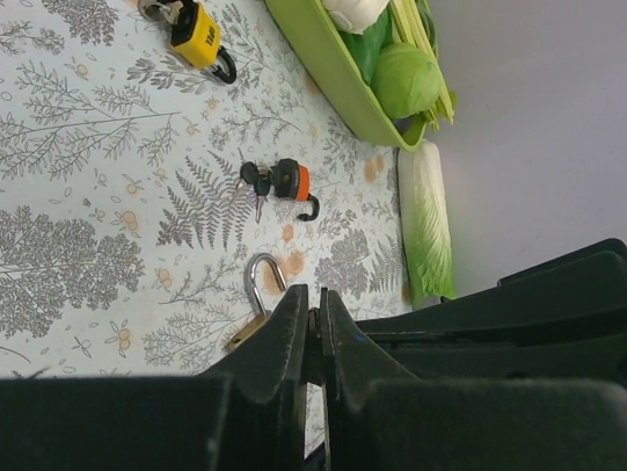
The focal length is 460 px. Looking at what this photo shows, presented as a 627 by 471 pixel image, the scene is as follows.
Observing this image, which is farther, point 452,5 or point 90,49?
point 452,5

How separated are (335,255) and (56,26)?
413 mm

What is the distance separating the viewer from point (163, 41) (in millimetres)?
412

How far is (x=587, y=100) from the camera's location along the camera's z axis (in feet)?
2.197

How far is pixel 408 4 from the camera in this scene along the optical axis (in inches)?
23.82

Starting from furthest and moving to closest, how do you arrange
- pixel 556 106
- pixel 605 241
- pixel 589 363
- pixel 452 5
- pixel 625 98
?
pixel 452 5
pixel 556 106
pixel 625 98
pixel 605 241
pixel 589 363

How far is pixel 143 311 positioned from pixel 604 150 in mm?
671

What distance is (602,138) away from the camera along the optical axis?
667 millimetres

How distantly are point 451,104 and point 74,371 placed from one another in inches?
23.85

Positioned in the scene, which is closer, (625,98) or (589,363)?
(589,363)

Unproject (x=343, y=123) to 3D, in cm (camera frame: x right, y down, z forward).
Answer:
(4.4, -16.2, 66.2)

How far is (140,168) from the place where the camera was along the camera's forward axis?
38.7 centimetres

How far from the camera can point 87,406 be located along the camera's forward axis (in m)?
0.033

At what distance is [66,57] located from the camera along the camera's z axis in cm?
34.0

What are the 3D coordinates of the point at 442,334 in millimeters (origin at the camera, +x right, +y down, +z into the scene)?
(45, 35, 159)

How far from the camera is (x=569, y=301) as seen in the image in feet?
0.501

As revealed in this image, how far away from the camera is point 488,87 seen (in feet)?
2.441

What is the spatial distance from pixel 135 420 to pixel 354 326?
0.079 meters

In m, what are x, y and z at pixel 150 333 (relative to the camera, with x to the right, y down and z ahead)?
(-0.140, 0.084, 0.387)

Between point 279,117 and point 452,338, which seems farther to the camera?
point 279,117

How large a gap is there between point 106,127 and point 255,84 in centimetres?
19.6

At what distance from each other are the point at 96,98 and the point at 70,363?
20.3cm

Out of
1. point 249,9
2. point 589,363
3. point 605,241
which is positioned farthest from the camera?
point 249,9
